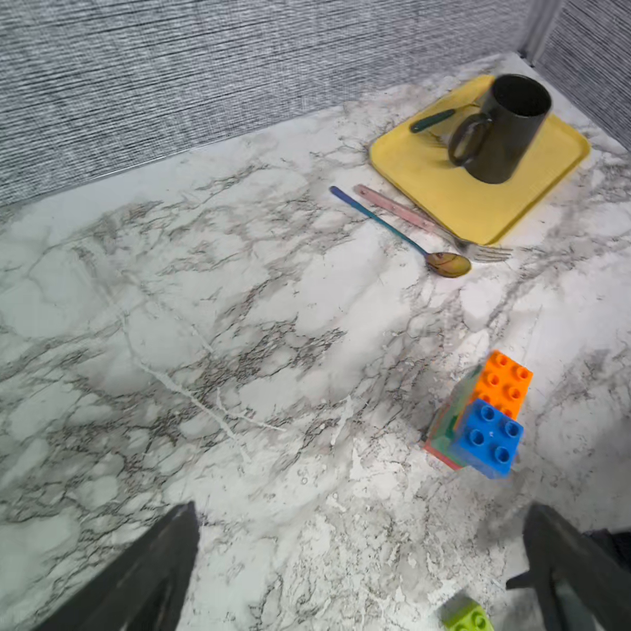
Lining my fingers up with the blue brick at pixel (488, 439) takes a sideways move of 79 mm to the right.
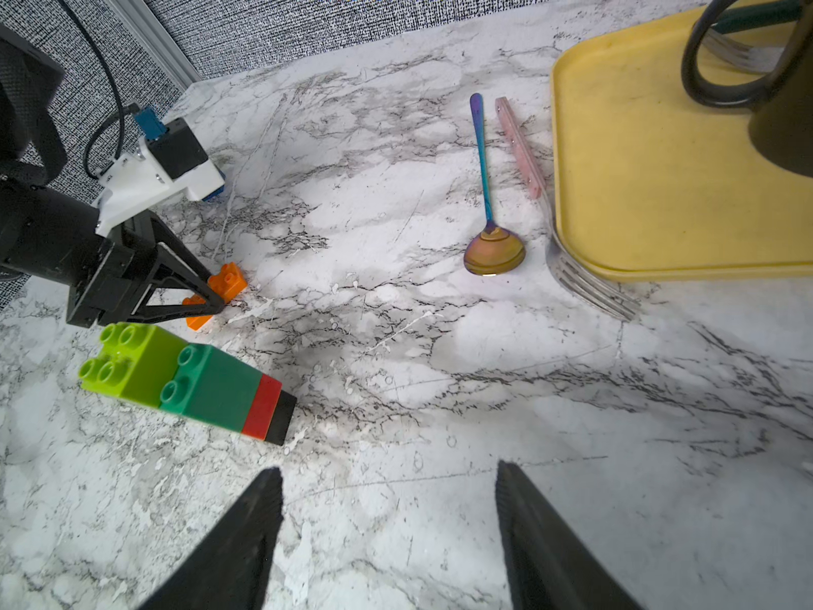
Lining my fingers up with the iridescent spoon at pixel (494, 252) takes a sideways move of 70 mm to the right.
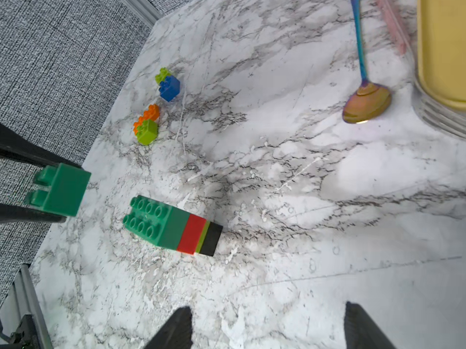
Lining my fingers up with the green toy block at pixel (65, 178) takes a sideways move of 144 mm to the left.
